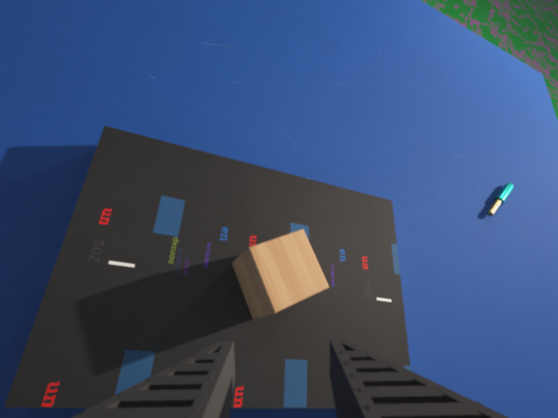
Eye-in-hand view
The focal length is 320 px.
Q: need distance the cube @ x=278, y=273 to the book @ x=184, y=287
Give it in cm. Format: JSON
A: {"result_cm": 5.7}
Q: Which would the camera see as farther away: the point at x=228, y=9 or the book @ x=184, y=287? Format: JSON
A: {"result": "point at x=228, y=9"}
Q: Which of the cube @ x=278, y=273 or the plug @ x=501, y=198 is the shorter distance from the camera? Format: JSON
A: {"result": "cube"}
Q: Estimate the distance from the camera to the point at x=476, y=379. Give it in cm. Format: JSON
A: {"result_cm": 26.8}
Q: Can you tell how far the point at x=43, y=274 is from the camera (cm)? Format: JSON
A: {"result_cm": 18.2}
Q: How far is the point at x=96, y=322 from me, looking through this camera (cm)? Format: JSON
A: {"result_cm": 16.3}
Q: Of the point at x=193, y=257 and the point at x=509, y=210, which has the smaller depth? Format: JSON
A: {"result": "point at x=193, y=257"}
